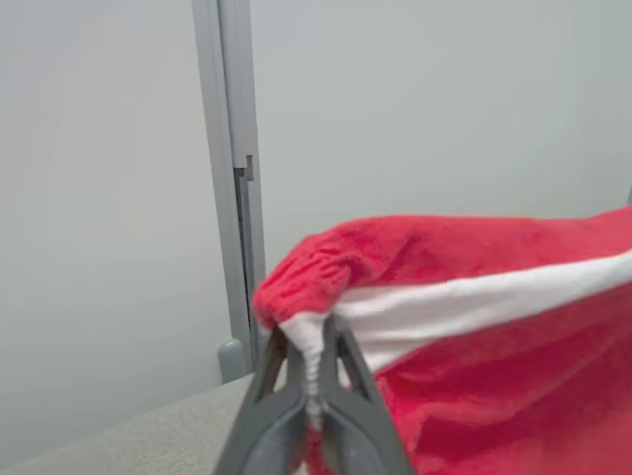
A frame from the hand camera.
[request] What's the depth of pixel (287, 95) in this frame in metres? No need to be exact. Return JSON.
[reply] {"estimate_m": 0.66}
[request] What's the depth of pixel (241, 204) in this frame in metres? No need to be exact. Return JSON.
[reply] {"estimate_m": 0.67}
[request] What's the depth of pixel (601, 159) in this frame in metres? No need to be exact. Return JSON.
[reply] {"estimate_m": 1.06}
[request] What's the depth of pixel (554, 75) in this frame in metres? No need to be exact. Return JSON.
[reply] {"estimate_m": 0.90}
